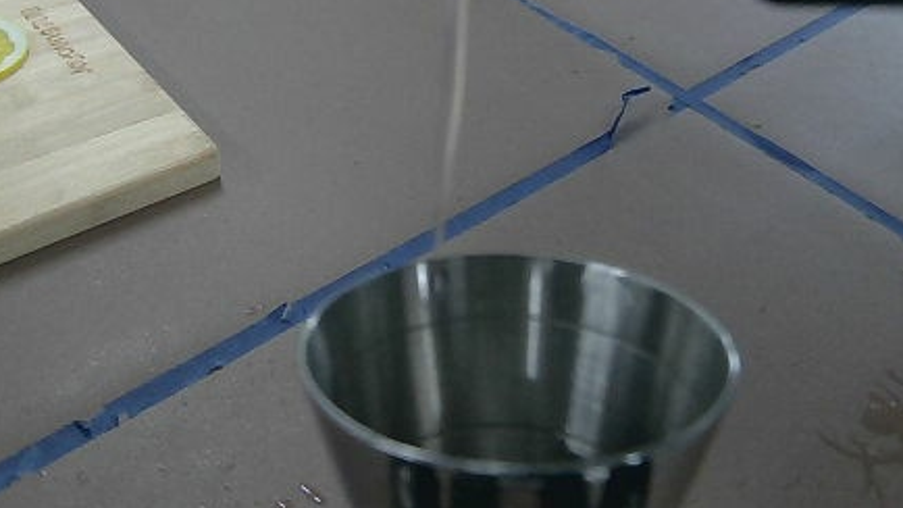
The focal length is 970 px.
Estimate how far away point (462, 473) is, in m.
0.105
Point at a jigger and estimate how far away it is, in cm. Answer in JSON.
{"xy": [519, 409], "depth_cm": 14.5}
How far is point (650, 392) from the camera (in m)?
0.145
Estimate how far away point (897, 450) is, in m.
0.353
